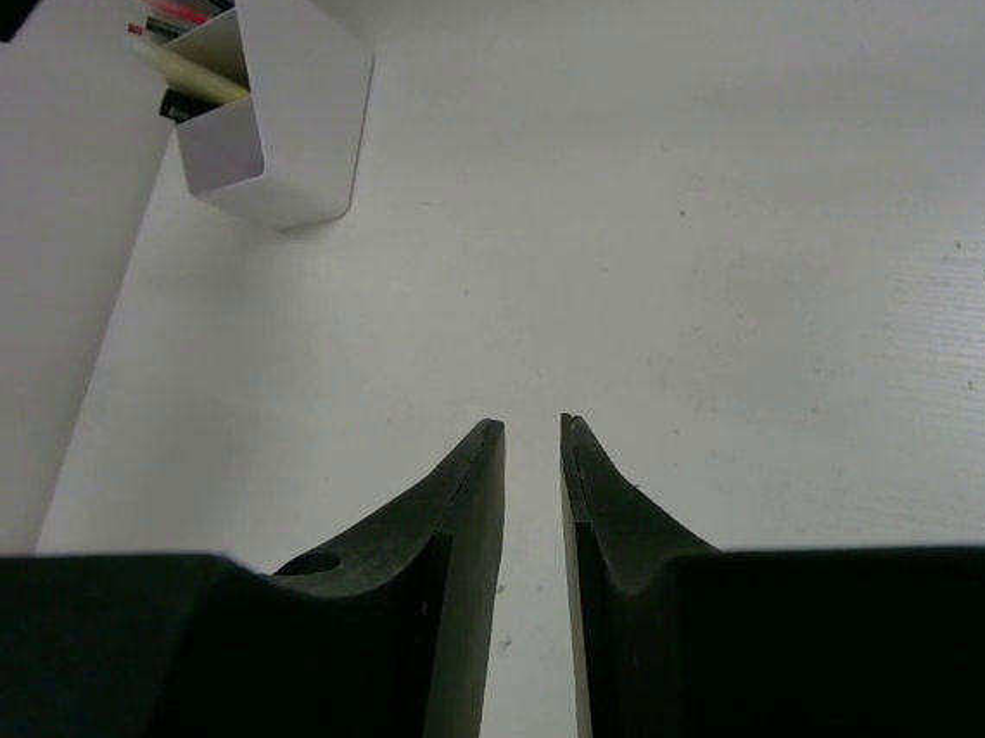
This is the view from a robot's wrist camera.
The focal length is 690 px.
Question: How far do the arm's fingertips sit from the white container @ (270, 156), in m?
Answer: 0.366 m

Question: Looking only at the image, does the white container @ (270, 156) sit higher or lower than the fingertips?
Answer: higher

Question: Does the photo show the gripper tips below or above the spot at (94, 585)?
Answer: above

